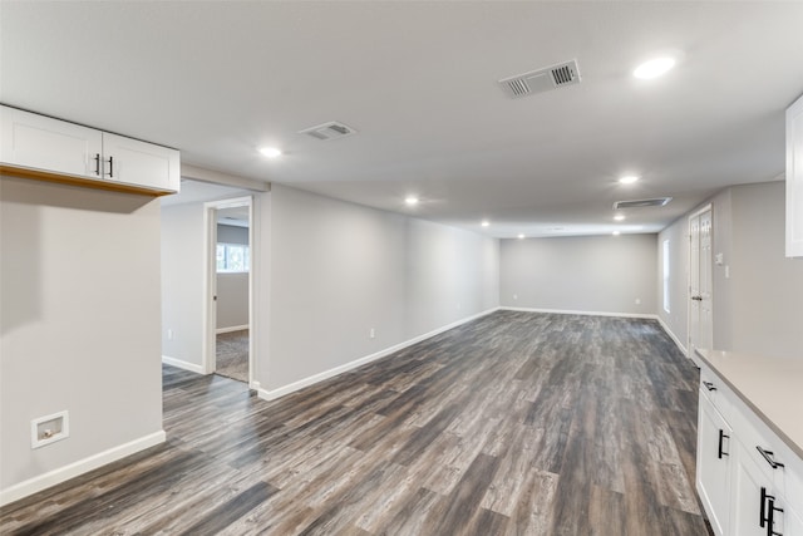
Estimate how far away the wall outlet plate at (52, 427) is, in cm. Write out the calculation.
Edges: (31, 435), (69, 423)
True size ≈ 26.2 cm
Size in the image = √((69 - 31)² + (435 - 423)²) = 40 px
Focal length ≈ 350 px
Distance from the camera = focal length × true size / size in the image = 350 × 26.2 / 40 = 229.2 cm
